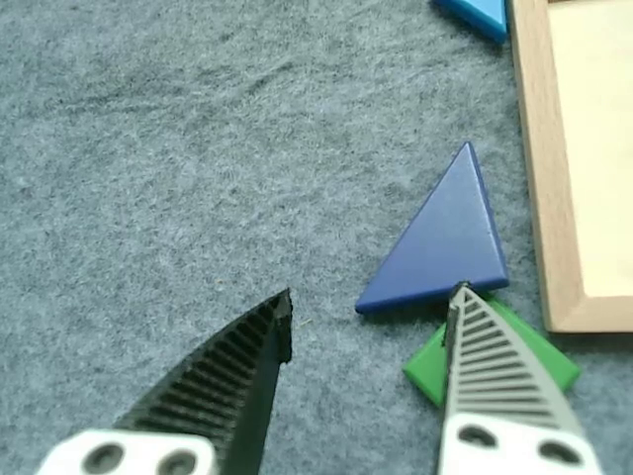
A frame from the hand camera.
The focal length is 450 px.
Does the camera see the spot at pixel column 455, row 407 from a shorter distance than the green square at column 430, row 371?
Yes
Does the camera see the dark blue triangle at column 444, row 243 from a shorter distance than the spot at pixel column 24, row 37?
Yes
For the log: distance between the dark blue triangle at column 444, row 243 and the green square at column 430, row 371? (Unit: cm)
3.8 cm
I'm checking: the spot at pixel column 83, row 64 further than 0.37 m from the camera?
No
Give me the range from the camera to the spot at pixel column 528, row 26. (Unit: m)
0.143 m
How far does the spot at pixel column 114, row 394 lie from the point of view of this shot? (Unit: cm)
16.6 cm
